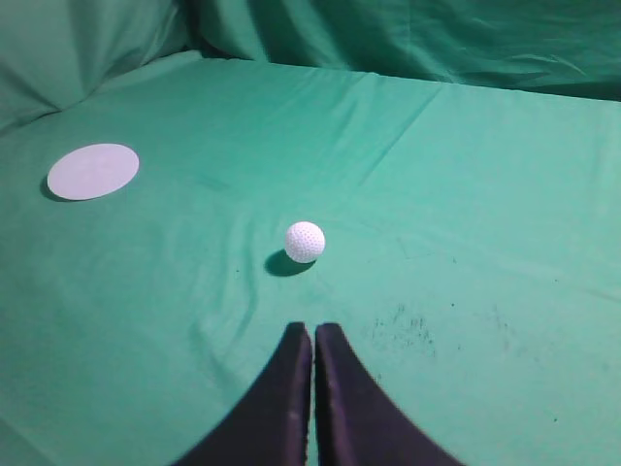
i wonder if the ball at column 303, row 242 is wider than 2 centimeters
yes
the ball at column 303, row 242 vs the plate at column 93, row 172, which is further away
the plate
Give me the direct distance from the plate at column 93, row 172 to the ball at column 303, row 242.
37.3 centimeters
